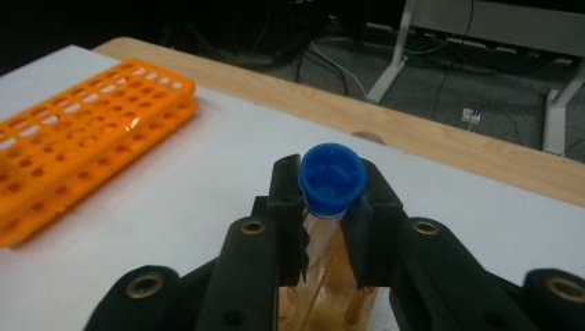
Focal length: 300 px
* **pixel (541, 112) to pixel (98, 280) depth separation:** 1.132 m
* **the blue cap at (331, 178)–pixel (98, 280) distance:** 0.243 m
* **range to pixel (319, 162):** 0.094 m
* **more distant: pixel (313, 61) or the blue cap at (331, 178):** pixel (313, 61)
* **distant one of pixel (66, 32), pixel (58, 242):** pixel (66, 32)
